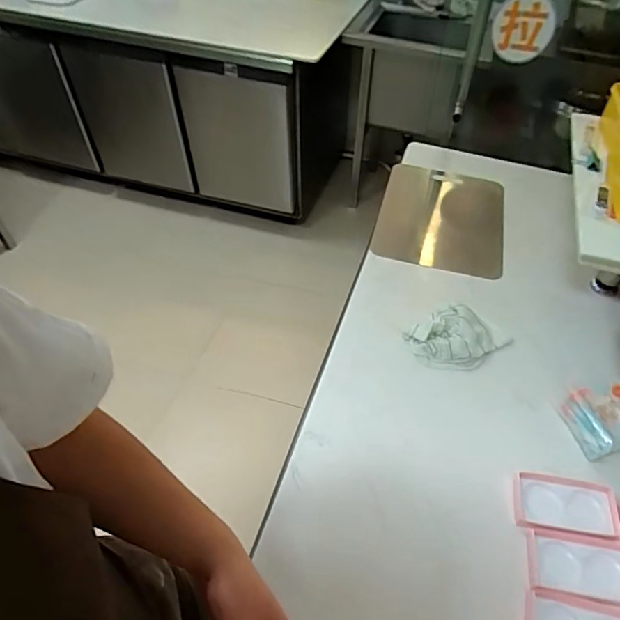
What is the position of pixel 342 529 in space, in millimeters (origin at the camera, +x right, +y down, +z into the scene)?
(49, 326, 655)

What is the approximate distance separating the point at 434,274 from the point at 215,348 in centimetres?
119.9

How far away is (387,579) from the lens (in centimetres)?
61.5

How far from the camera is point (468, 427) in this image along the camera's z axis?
752mm

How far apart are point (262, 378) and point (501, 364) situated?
1.24m

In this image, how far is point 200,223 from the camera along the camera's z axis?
9.261ft

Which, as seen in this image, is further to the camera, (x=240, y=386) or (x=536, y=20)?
(x=240, y=386)

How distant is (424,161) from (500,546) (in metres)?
1.14

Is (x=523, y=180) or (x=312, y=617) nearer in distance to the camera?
(x=312, y=617)

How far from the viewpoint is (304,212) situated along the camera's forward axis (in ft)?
8.38

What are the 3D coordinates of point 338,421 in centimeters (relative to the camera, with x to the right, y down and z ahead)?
(4.8, 18.8, 75.5)

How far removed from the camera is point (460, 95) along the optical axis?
1.40 metres

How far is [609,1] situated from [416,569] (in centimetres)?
227.6

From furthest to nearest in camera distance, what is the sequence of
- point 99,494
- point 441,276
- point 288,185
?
point 288,185 > point 441,276 > point 99,494

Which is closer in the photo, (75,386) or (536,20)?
(75,386)

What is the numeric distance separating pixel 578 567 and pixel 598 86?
2305 mm

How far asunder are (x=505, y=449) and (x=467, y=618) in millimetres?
260

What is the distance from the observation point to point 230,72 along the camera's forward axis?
6.617 feet

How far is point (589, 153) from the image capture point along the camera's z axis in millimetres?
1069

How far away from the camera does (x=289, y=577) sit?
0.60 metres

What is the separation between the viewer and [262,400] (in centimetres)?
190.4

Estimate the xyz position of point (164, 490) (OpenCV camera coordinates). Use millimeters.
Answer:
(-140, 177, 446)

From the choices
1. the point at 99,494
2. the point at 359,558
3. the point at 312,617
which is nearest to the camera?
the point at 99,494
